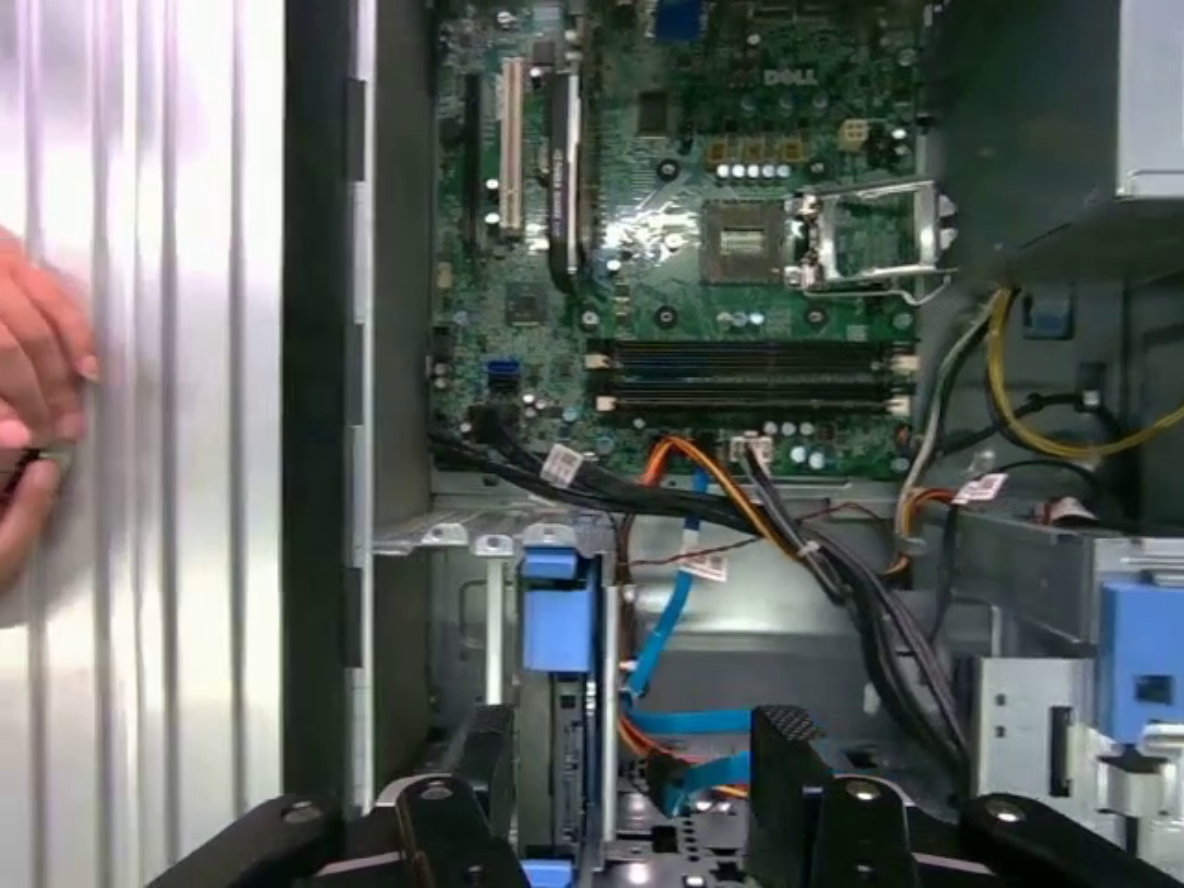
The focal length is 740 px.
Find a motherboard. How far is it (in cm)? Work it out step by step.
Position in the image: (668, 258)
Opposite edges: (438, 230), (917, 240)
Size in the image = sqrt((917 - 438)^2 + (240 - 230)^2) = 479 px
Actual size ≈ 24.1 cm
Distance from the camera = focal length * actual size / size in the image = 740 * 24.1 / 479 = 37.2 cm
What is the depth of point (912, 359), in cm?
34.8
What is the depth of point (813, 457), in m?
0.36
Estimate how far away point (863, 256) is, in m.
0.37
